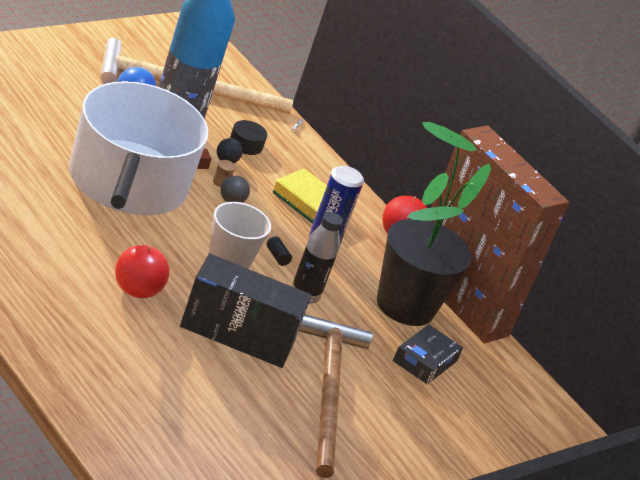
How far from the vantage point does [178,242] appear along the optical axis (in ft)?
10.229

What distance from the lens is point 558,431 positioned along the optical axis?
3019 millimetres

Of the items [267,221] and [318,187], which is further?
[318,187]

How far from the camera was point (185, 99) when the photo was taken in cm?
327.1

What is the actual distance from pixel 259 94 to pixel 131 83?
0.323m

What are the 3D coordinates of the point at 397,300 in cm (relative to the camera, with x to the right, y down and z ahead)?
(11.8, 9.2, 309.2)

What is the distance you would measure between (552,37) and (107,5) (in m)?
1.252

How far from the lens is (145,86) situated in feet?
10.596

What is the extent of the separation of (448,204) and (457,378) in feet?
0.923

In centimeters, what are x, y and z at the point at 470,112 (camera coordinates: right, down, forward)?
(27.1, -22.9, 364.2)

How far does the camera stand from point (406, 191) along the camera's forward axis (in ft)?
12.522

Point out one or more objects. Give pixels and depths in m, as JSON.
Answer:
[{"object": "hammer", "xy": [220, 89], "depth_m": 3.465}, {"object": "cap", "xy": [249, 136], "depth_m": 3.357}]

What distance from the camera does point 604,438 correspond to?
2.644 m

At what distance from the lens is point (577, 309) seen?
3510mm

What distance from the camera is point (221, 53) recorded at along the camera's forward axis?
3242 millimetres

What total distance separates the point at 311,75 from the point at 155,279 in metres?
1.133

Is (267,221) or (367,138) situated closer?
(267,221)

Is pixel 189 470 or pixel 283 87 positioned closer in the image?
pixel 189 470
